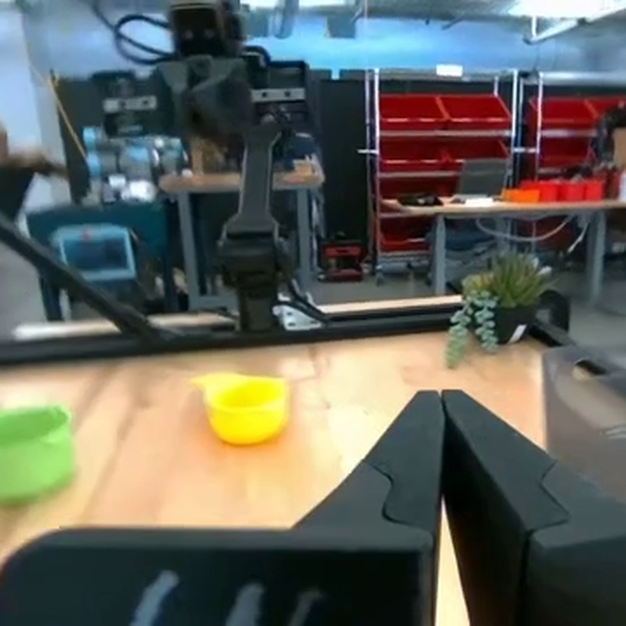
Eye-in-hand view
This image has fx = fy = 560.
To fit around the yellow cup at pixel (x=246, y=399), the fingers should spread 6.8 centimeters.
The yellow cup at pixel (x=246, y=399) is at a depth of 51.4 centimeters.
